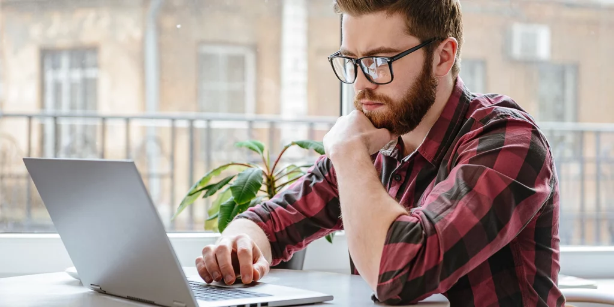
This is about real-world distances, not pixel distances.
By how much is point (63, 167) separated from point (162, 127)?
3570 millimetres

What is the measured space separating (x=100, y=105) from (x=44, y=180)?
13.7 ft

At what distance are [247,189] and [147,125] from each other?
2.97m

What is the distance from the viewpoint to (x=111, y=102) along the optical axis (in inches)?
192

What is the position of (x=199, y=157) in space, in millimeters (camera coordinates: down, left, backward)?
(32, 765, -4164)

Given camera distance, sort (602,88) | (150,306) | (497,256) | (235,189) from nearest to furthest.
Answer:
(150,306), (497,256), (235,189), (602,88)

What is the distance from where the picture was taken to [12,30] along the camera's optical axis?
4051mm

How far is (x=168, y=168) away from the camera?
4.29m

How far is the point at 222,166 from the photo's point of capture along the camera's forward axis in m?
1.81

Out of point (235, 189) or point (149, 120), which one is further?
point (149, 120)

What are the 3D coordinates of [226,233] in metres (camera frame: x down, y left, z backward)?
(0.17, 0.17, -1.24)

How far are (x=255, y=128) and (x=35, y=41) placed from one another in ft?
5.84

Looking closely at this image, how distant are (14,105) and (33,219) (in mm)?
1652

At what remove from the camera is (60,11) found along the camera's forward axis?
4.14 metres

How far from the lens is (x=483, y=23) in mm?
4039

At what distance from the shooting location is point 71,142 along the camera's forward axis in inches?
163

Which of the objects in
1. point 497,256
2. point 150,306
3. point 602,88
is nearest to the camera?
point 150,306

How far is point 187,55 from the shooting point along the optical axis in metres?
4.77

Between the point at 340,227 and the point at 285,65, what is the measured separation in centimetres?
366

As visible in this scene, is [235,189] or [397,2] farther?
[235,189]

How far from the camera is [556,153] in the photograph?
157 inches

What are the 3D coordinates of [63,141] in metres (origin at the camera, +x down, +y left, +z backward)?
(-0.09, 1.73, -4.12)

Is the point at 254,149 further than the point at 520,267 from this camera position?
Yes
